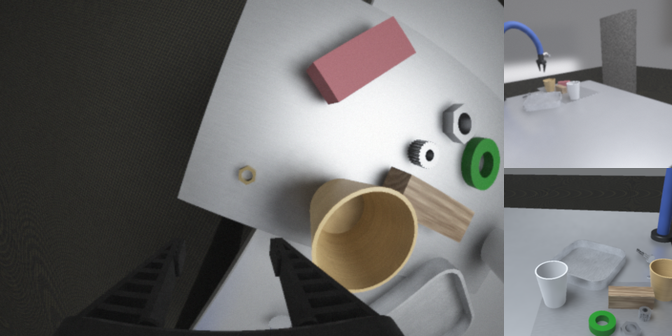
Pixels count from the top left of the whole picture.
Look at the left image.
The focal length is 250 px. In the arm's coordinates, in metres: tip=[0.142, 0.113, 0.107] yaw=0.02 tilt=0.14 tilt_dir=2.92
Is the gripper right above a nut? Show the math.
Nut: pixel (244, 179)
Going straight down, the gripper lands at: (246, 182)
Offset right in the image ≈ -0.001 m
Offset up in the image ≈ 0.001 m
Image right, in the arm's axes = (cos(yaw), sin(yaw)) = (cos(0.02), sin(0.02)) = (1.000, 0.020)
Image up, in the arm's axes = (-sin(yaw), cos(yaw)) = (-0.020, 1.000)
Move = offset right × image right + offset up × image up = -0.001 × (1.000, 0.020) + 0.001 × (-0.020, 1.000) = (-0.001, 0.001) m
Goal = tip + move = (0.142, 0.113) + (-0.001, 0.001) = (0.141, 0.114) m
Distance to move = √((-0.001)² + 0.001²) = 0.001 m
Lined up (within 0.02 m)? 0.001 < 0.02, so yes
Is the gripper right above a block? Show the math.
Block: pixel (360, 61)
Going straight down, the gripper lands at: (246, 182)
Offset right in the image ≈ 0.098 m
Offset up in the image ≈ 0.112 m
Image right, in the arm's axes = (cos(yaw), sin(yaw)) = (cos(0.02), sin(0.02)) = (1.000, 0.020)
Image up, in the arm's axes = (-sin(yaw), cos(yaw)) = (-0.020, 1.000)
Move = offset right × image right + offset up × image up = 0.098 × (1.000, 0.020) + 0.112 × (-0.020, 1.000) = (0.096, 0.114) m
Goal = tip + move = (0.142, 0.113) + (0.096, 0.114) = (0.238, 0.227) m
Distance to move = √(0.096² + 0.114²) = 0.149 m
Lined up (within 0.02 m)? 0.149 ≥ 0.02, so no
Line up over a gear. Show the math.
Gear: pixel (419, 151)
Going straight down, the gripper lands at: (246, 182)
Offset right in the image ≈ 0.174 m
Offset up in the image ≈ 0.038 m
Image right, in the arm's axes = (cos(yaw), sin(yaw)) = (cos(0.02), sin(0.02)) = (1.000, 0.020)
Image up, in the arm's axes = (-sin(yaw), cos(yaw)) = (-0.020, 1.000)
Move = offset right × image right + offset up × image up = 0.174 × (1.000, 0.020) + 0.038 × (-0.020, 1.000) = (0.173, 0.041) m
Goal = tip + move = (0.142, 0.113) + (0.173, 0.041) = (0.315, 0.154) m
Distance to move = √(0.173² + 0.041²) = 0.178 m
Already lined up (within 0.02 m)? 0.178 ≥ 0.02, so no
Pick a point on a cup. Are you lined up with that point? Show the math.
Cup: pixel (361, 233)
Going straight down, the gripper lands at: (246, 182)
Offset right in the image ≈ 0.118 m
Offset up in the image ≈ -0.048 m
Image right, in the arm's axes = (cos(yaw), sin(yaw)) = (cos(0.02), sin(0.02)) = (1.000, 0.020)
Image up, in the arm's axes = (-sin(yaw), cos(yaw)) = (-0.020, 1.000)
Move = offset right × image right + offset up × image up = 0.118 × (1.000, 0.020) + (-0.048) × (-0.020, 1.000) = (0.119, -0.046) m
Goal = tip + move = (0.142, 0.113) + (0.119, -0.046) = (0.261, 0.067) m
Distance to move = √(0.119² + (-0.046)²) = 0.128 m
Lined up (within 0.02 m)? 0.128 ≥ 0.02, so no
